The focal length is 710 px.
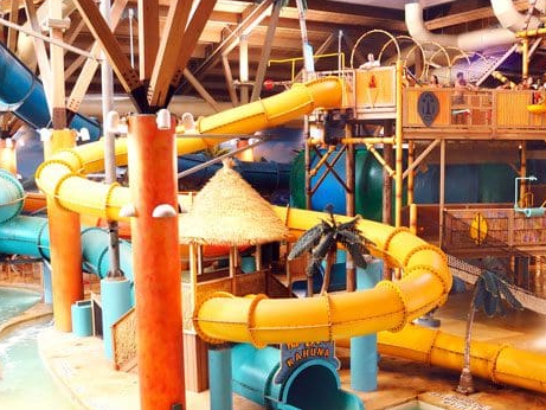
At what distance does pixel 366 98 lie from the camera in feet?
52.0

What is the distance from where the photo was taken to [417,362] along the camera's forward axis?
47.9ft

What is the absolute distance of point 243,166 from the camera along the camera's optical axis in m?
29.1

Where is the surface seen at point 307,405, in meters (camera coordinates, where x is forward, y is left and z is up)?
(12.12, -0.60, -3.46)

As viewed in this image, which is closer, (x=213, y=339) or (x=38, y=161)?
(x=213, y=339)

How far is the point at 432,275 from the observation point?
453 inches

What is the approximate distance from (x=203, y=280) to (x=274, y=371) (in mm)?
1929

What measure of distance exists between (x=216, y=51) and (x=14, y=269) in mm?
10359

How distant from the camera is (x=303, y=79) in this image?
1859 cm

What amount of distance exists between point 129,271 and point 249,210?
4.97 metres

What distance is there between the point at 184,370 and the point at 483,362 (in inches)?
220

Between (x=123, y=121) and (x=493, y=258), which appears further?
(x=493, y=258)

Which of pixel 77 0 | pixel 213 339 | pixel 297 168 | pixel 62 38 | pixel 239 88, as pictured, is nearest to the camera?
pixel 77 0

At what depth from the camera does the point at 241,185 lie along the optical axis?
11913mm

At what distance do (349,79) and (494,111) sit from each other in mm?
3318

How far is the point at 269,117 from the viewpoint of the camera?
16838mm

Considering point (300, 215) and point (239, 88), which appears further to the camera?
point (239, 88)

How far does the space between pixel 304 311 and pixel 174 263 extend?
205 centimetres

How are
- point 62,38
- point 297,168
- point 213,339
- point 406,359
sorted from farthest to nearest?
point 297,168 > point 62,38 > point 406,359 > point 213,339

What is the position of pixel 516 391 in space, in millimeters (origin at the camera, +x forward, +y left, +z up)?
(12778, -4551, -3480)

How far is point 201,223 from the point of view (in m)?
11.5

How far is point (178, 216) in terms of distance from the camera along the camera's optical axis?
1112 centimetres

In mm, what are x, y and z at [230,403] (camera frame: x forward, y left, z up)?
(11275, 667, -3156)
